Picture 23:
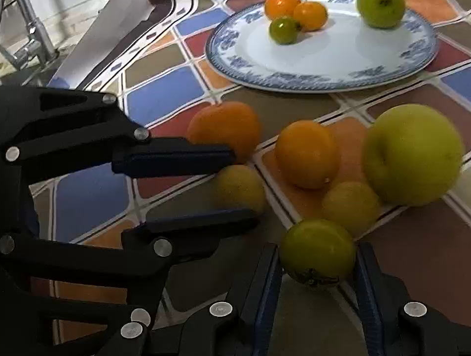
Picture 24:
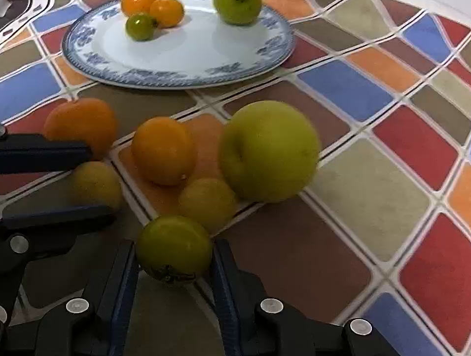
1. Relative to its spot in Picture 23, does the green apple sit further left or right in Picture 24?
left
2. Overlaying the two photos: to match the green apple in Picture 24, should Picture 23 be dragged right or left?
left
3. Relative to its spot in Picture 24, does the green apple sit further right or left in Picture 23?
right
